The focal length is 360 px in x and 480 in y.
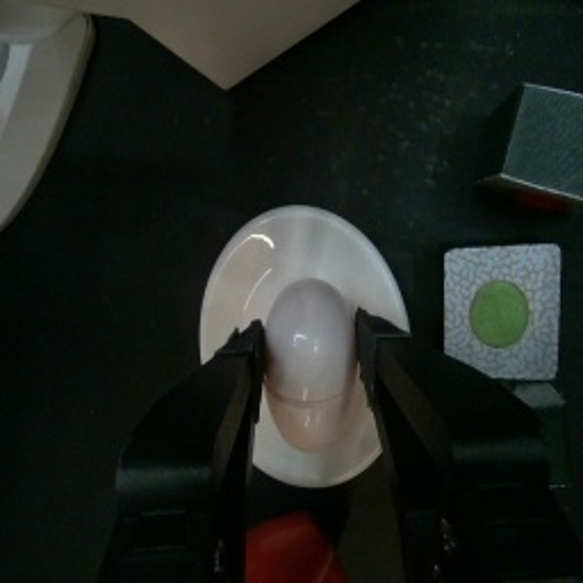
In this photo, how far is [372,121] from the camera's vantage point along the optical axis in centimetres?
17.3

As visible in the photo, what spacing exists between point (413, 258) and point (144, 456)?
0.139 metres

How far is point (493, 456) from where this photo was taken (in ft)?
0.232

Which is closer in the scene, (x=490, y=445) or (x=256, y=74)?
(x=490, y=445)

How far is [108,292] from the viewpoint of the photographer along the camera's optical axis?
0.789 ft

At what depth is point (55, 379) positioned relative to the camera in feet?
0.874

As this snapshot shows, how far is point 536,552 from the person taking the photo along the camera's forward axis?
64 millimetres

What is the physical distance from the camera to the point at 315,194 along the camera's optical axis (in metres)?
0.186

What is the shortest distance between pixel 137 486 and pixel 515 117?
0.453ft

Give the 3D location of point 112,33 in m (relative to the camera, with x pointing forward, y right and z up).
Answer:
(0.221, -0.111, 0.122)

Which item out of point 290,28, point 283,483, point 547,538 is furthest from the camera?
point 283,483

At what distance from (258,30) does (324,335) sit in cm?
10.3

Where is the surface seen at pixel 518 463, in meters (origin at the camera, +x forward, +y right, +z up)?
(0.071, 0.045, -0.026)

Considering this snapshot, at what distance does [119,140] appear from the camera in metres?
0.226

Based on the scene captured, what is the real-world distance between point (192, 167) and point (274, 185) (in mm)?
53

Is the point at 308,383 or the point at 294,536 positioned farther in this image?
the point at 294,536

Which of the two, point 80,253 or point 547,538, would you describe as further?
point 80,253

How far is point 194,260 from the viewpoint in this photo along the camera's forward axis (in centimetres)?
21.4

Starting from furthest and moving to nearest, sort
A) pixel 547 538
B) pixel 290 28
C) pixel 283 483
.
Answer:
pixel 283 483 → pixel 290 28 → pixel 547 538

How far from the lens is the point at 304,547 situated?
178 mm

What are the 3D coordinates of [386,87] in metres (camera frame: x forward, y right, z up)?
(0.169, 0.045, 0.073)

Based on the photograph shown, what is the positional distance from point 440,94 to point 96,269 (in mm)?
223

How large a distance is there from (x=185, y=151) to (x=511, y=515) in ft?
0.657
